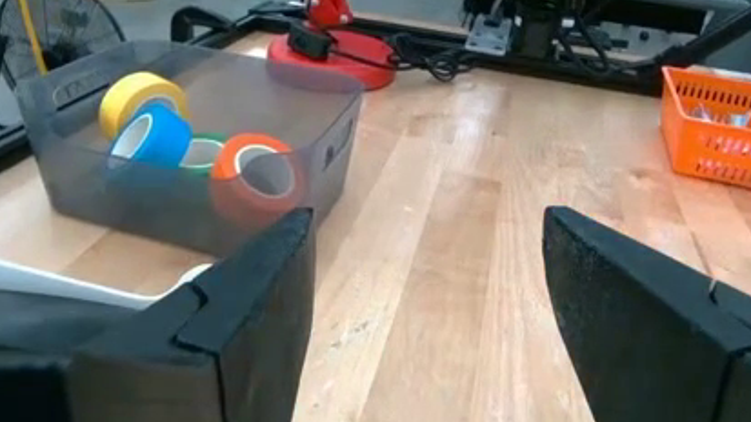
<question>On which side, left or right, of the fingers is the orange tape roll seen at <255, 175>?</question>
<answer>left</answer>
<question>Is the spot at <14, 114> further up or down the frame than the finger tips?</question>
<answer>up</answer>
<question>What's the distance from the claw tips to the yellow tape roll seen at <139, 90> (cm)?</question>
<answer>36.3 cm</answer>
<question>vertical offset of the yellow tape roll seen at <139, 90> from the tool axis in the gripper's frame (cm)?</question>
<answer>6.6 cm down</answer>
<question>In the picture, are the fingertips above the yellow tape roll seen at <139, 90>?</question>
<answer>no</answer>
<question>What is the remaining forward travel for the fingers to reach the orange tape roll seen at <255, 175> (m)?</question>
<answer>0.196 m</answer>
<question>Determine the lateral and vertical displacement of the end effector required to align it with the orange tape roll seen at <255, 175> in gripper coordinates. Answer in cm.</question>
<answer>7.4 cm left; 8.1 cm down</answer>
